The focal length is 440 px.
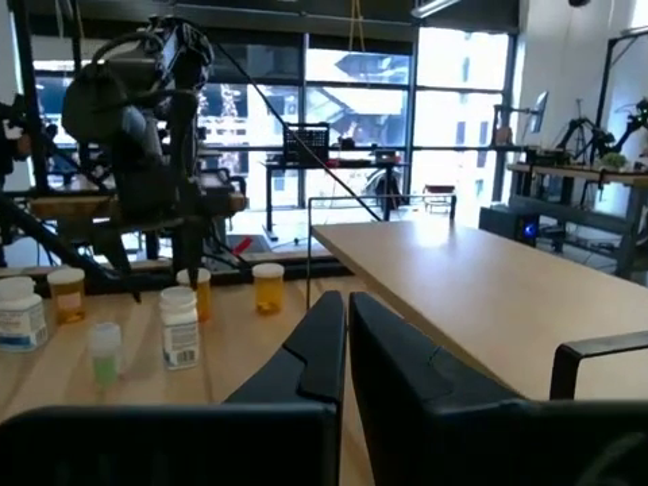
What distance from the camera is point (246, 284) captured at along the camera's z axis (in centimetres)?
75.9

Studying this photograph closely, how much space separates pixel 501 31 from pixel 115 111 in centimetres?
475.8

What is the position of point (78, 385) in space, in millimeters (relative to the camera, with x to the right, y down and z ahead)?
(-254, 148, 445)

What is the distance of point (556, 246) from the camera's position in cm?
359.5

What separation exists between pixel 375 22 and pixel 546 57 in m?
1.65

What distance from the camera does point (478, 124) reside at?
4414 mm

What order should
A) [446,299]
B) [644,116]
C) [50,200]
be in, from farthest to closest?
[644,116], [50,200], [446,299]

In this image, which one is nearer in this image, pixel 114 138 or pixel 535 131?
pixel 114 138

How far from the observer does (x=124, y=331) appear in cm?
56.8

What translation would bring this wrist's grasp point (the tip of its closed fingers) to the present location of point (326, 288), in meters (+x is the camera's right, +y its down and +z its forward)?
(-0.005, 0.057, 0.629)

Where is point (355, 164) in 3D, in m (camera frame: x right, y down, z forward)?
(0.300, -0.755, 4.210)

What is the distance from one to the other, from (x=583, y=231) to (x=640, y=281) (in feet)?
2.27

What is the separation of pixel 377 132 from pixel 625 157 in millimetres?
2028

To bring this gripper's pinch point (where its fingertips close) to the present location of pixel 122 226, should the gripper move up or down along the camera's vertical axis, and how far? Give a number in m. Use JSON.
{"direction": "up", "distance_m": 0.036}

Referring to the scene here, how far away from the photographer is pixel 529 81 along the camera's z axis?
167.16 inches

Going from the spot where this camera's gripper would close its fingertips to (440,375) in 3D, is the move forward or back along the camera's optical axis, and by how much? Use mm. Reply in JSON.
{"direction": "back", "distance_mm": 44}

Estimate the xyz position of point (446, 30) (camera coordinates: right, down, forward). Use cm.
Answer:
(117.6, -205.0, 423.0)

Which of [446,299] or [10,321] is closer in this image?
[446,299]

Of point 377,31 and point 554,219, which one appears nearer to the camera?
point 554,219

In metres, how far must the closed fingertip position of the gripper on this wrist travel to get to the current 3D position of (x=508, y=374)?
0.15

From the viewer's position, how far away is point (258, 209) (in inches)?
154.54

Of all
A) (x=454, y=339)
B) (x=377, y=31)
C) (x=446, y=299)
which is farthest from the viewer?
(x=377, y=31)

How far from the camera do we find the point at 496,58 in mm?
4345

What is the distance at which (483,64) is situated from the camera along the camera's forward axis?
170.76 inches

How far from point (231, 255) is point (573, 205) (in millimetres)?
3341

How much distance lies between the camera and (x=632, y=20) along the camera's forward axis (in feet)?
12.68

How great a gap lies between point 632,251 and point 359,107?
8.245 feet
